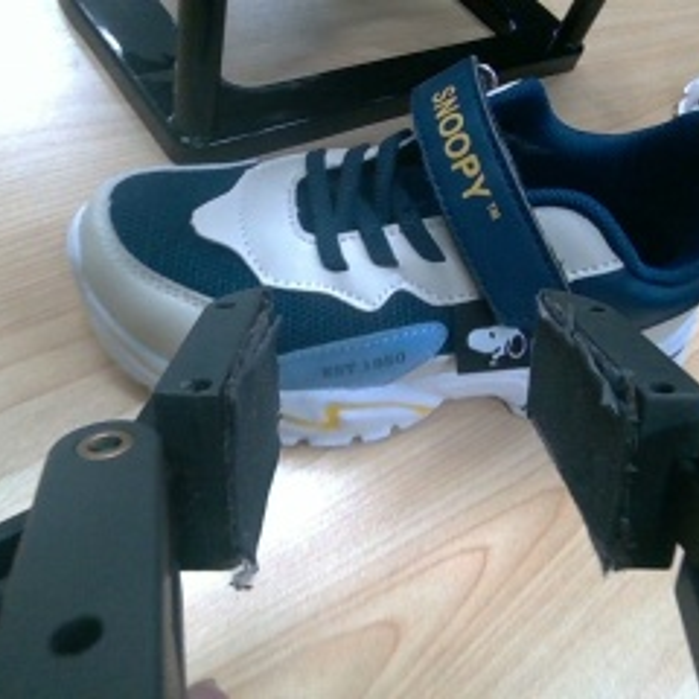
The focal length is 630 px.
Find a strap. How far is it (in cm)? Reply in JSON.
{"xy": [490, 219], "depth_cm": 16.3}
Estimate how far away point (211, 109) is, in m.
0.25
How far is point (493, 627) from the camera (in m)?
0.19
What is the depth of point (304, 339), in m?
0.17
